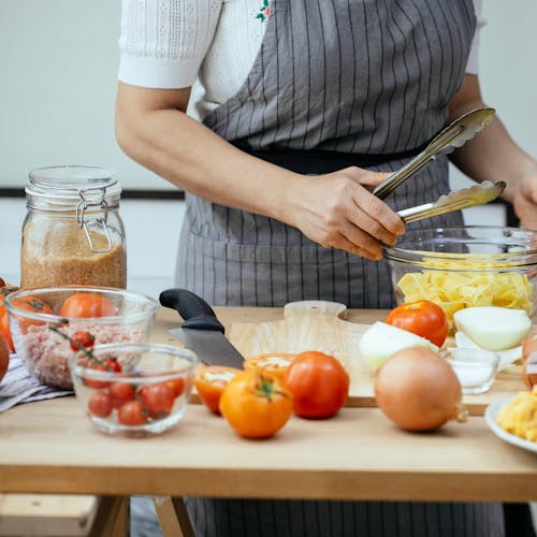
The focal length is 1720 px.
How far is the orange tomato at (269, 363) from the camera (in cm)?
176.2
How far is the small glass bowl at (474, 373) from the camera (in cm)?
175.2
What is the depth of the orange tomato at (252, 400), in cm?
162.0
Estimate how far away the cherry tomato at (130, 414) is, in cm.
161.9
